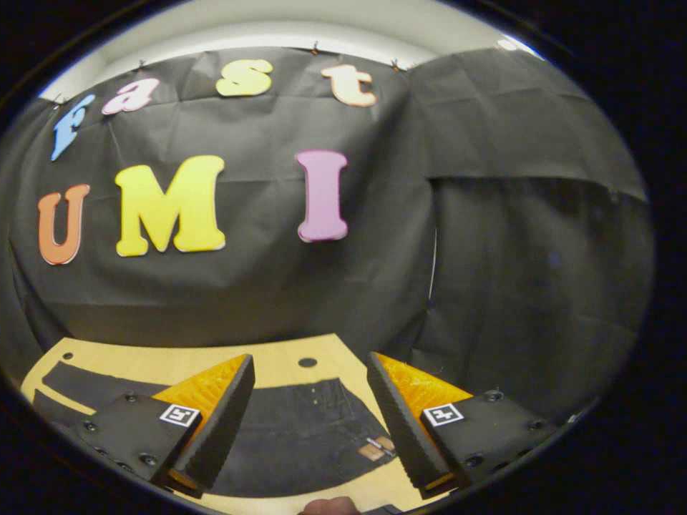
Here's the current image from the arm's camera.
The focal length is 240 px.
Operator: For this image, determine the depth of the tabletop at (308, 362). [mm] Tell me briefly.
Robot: Somewhere near 586 mm.
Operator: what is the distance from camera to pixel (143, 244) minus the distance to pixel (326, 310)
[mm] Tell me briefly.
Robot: Estimated -290 mm.
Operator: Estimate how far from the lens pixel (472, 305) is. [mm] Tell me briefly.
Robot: Roughly 730 mm.
